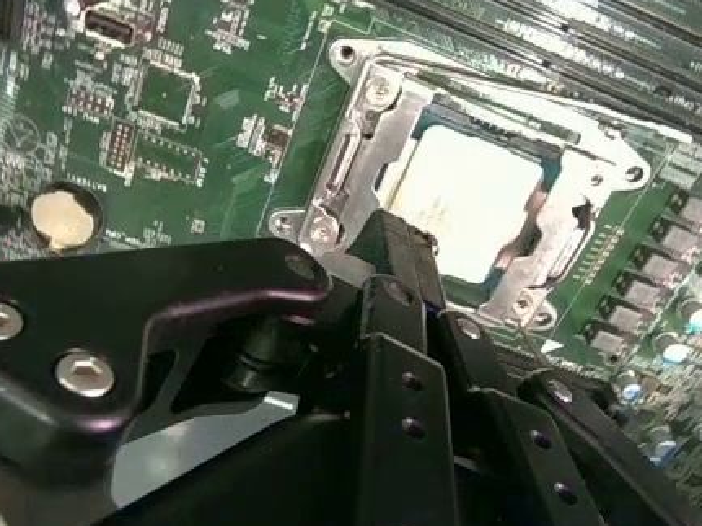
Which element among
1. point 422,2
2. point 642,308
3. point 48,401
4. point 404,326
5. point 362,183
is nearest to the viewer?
point 48,401

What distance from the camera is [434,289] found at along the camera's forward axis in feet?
0.467

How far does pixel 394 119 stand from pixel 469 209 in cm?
3.6

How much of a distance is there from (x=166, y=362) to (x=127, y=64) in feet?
0.408

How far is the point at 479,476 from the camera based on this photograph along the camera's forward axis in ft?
0.298

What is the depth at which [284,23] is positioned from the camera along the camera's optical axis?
18.2cm

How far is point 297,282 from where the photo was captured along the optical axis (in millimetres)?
112

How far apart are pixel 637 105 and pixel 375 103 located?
7.6cm

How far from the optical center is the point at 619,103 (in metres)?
0.188

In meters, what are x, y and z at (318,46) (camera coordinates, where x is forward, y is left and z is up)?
(0.185, 0.009, 0.062)

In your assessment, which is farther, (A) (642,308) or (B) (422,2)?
(A) (642,308)

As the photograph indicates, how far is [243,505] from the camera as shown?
0.068 meters

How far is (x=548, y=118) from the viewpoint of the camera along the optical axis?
19.0cm

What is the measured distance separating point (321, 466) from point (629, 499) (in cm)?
5.3

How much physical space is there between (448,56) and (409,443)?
134 millimetres

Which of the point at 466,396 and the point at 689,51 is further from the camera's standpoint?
the point at 689,51

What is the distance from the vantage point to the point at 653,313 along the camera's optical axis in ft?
0.724

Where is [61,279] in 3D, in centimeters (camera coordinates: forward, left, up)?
(8.1, 3.6, -0.2)

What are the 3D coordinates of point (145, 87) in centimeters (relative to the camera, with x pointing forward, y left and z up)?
(19.1, 6.1, 5.2)

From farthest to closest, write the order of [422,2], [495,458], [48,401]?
[422,2] → [495,458] → [48,401]

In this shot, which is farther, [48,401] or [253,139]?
[253,139]

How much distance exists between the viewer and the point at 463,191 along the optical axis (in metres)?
0.195
